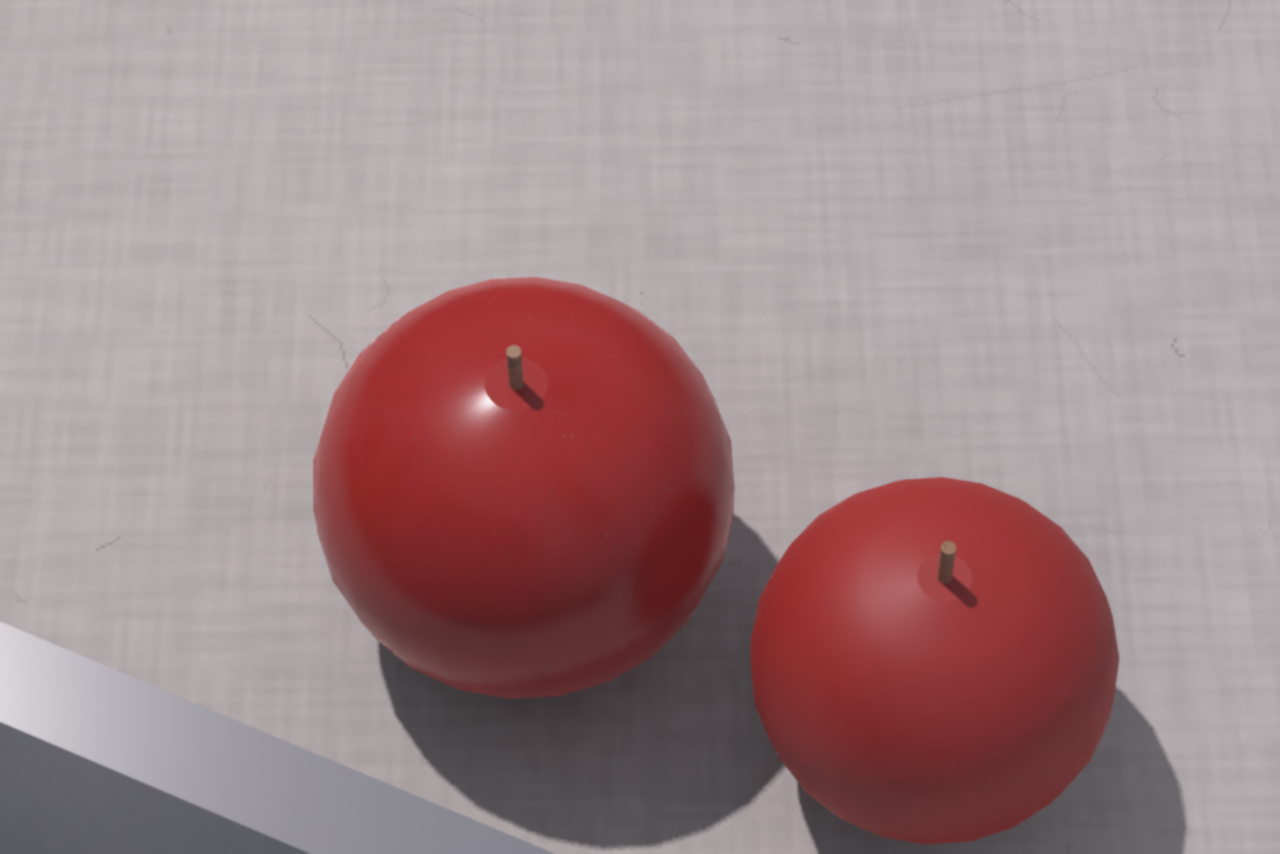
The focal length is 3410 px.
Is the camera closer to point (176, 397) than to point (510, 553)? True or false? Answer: false
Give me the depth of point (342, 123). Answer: 69.8 centimetres
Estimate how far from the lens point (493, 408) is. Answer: 58.0 centimetres
